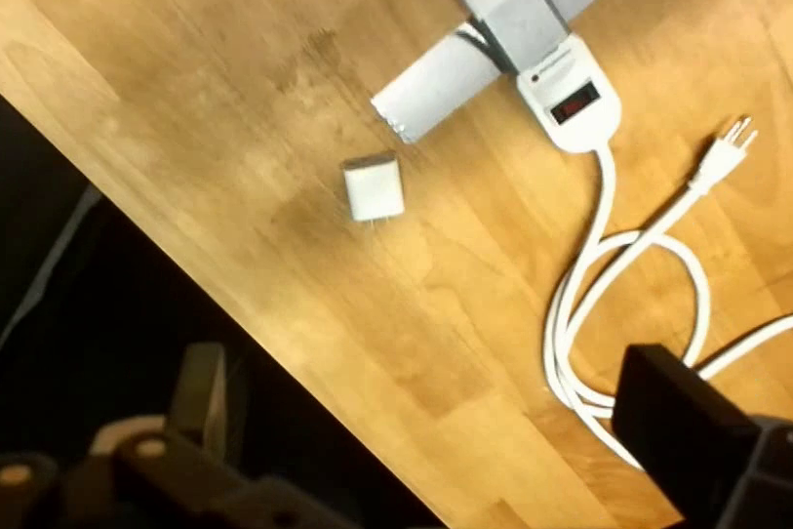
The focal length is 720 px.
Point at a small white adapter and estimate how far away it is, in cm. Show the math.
Position in the image: (374, 188)
Edges: (369, 156), (378, 219)
Span in the image = sqrt((378 - 369)^2 + (219 - 156)^2) = 64 px
Actual span ≈ 4.8 cm
Depth = focal length * actual span / span in the image = 720 * 4.8 / 64 = 54.0 cm
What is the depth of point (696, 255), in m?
0.58
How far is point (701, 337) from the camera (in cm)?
61.3
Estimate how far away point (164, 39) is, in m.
0.52
